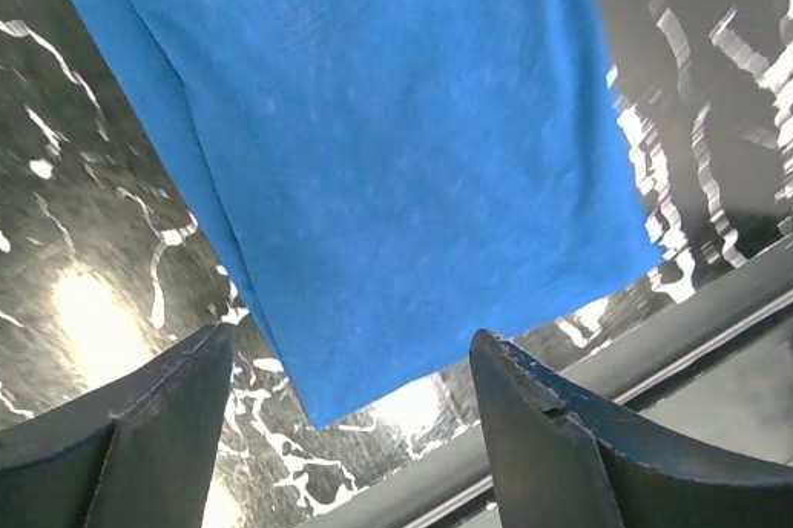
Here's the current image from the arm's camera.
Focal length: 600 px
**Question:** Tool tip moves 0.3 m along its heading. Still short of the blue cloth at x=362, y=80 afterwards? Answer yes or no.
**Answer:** no

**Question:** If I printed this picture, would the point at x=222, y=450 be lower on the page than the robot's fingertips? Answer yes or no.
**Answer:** yes

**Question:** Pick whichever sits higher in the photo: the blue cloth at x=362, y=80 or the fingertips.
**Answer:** the blue cloth at x=362, y=80

